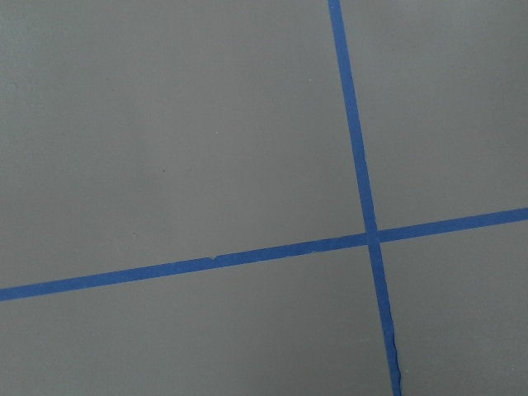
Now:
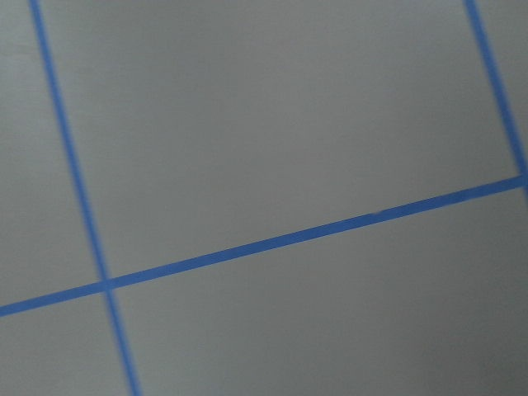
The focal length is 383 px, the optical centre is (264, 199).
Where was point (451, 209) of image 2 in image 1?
[293, 260]
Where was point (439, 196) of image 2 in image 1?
[282, 246]
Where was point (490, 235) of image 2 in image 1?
[329, 292]
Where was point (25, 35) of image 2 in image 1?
out of view
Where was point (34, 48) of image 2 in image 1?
out of view
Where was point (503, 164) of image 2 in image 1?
[350, 219]
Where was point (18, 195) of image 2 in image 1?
out of view
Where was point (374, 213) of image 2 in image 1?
[213, 257]
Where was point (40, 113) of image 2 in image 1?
out of view
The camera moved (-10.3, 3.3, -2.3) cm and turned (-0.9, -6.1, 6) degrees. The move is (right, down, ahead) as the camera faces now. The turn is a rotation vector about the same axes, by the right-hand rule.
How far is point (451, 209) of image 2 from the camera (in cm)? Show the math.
Match in image 1: (293, 260)
Lens distortion: small
Without the rotation = (293, 260) rotated by (0.9, 6.1, -6) degrees = (340, 249)
Shift in x = 340 - 451 = -111 px
Pixels from centre = 340 - 264 = 76 px
Depth = (focal length × move right - pixels from centre × move ahead) / shift = (383 × (-10.3) - 76 × (-2.3)) / (-111) = (-3944.9 - (-174.8)) / (-111) = -3770.1 / (-111) = 34.0 cm
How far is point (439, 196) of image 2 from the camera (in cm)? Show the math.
Match in image 1: (282, 246)
Lens distortion: small
Without the rotation = (282, 246) rotated by (0.9, 6.1, -6) degrees = (328, 236)
Shift in x = 328 - 439 = -111 px
Pixels from centre = 328 - 264 = 64 px
Depth = (focal length × move right - pixels from centre × move ahead) / shift = (383 × (-10.3) - 64 × (-2.3)) / (-111) = (-3944.9 - (-147.2)) / (-111) = -3797.7 / (-111) = 34.2 cm
